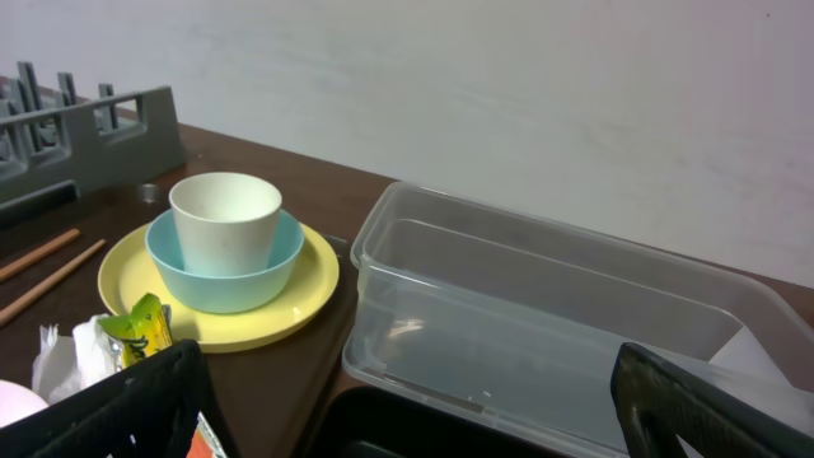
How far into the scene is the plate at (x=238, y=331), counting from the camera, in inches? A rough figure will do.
Close to 12 inches.
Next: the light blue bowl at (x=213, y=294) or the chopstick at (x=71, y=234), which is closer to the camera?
The light blue bowl, it seems.
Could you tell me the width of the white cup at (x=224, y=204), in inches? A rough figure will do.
Just about 3 inches.
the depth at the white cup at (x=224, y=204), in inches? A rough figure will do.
Close to 13 inches.
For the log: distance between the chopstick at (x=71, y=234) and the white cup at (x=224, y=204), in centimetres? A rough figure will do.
Around 16 centimetres, point to point.
